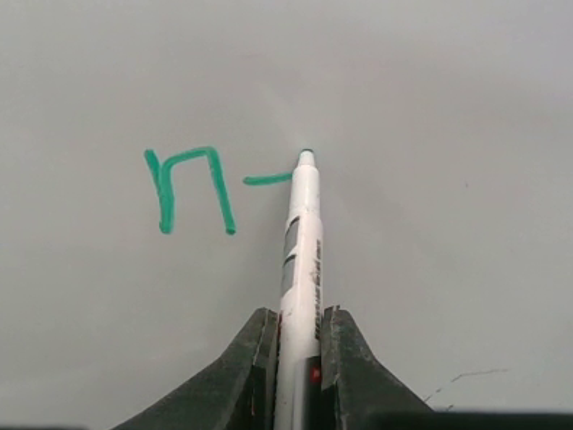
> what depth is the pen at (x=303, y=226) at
The pen at (x=303, y=226) sits about 16.3 cm away.
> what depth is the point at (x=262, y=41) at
The point at (x=262, y=41) sits about 17.5 cm away.
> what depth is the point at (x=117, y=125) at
The point at (x=117, y=125) sits about 18.6 cm away.
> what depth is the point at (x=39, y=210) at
The point at (x=39, y=210) sits about 20.0 cm away.
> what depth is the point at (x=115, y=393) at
The point at (x=115, y=393) sits about 24.5 cm away.
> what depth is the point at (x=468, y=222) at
The point at (x=468, y=222) sits about 21.5 cm away.
